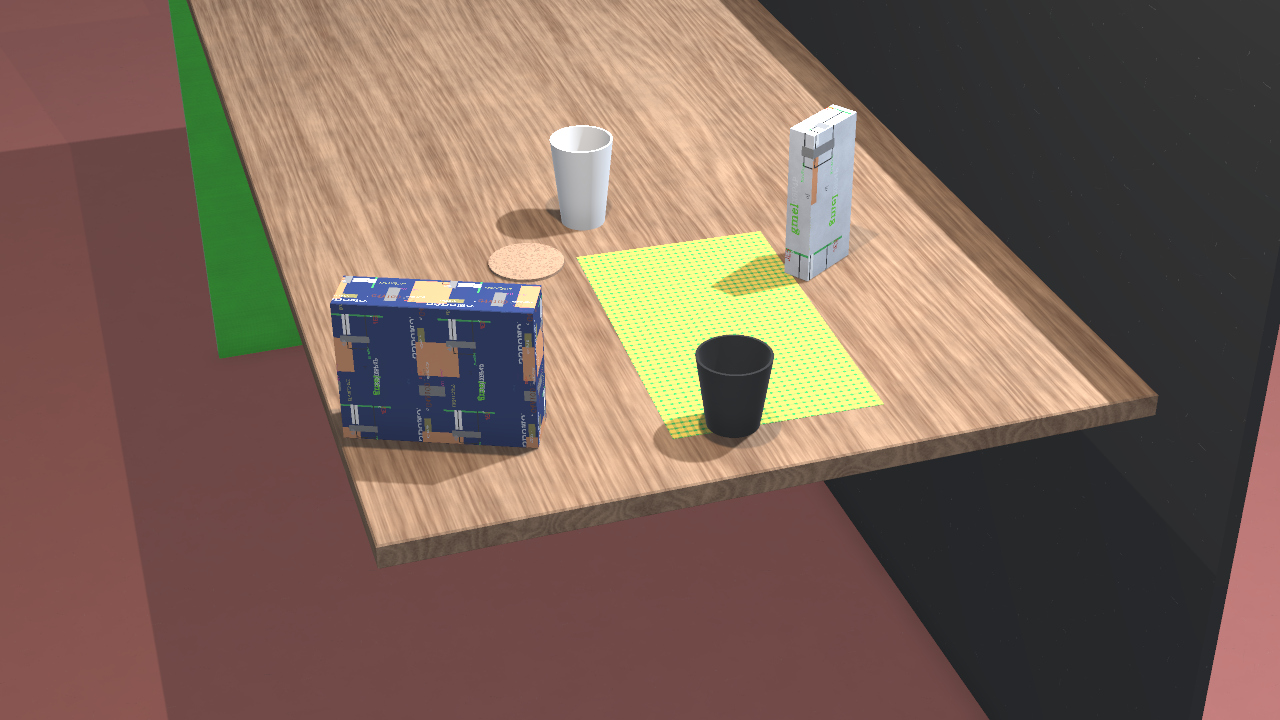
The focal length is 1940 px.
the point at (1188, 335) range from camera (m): 2.26
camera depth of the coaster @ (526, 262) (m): 2.38
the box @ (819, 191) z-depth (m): 2.29
